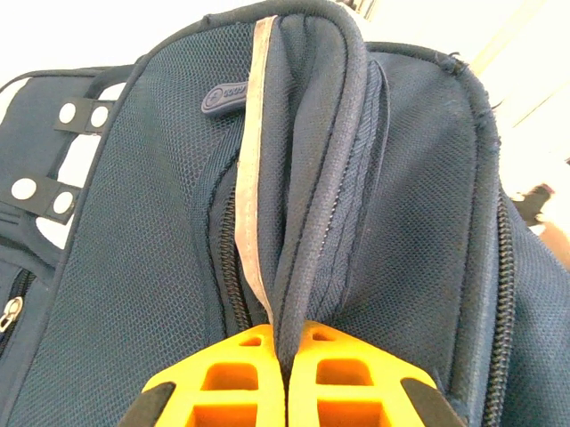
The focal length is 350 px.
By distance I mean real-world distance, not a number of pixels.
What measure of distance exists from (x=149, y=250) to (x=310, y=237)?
66 millimetres

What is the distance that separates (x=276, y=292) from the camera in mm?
79

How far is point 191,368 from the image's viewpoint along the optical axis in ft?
0.223

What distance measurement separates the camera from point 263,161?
0.094 meters

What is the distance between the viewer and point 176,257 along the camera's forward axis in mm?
113

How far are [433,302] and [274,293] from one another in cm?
4.1

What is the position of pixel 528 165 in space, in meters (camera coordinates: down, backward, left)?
(-0.071, -0.527, -0.380)

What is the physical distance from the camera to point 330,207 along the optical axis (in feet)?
0.255

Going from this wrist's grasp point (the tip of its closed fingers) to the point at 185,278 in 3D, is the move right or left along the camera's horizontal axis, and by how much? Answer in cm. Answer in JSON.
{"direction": "left", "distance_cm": 3.1}

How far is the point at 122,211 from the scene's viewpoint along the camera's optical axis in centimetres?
12.4

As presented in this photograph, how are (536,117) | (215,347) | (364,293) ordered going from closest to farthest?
(215,347) → (364,293) → (536,117)

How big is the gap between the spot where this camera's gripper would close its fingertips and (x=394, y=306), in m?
0.031

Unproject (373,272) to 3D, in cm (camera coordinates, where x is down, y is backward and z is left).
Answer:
(1.8, -10.0, -2.7)

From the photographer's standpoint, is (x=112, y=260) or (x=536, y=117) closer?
(x=112, y=260)

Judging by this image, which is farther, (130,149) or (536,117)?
(536,117)

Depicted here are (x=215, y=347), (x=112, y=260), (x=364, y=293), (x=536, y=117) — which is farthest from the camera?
(x=536, y=117)

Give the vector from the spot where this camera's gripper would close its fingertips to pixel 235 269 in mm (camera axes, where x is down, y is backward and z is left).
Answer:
(-17, -8, 14)

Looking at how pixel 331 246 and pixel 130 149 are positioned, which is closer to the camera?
pixel 331 246

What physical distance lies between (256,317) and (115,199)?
69 mm

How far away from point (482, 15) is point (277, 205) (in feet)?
2.067

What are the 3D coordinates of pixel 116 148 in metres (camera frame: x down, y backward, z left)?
(-0.024, -0.129, 0.062)

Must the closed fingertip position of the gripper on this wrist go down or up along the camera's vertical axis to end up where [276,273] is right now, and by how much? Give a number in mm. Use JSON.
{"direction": "up", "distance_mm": 19}

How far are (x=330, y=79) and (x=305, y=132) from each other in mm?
14

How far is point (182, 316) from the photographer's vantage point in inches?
4.29

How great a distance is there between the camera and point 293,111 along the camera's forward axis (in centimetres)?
9.9

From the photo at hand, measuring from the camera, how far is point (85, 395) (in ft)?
0.361

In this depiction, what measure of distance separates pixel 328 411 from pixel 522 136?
712 mm
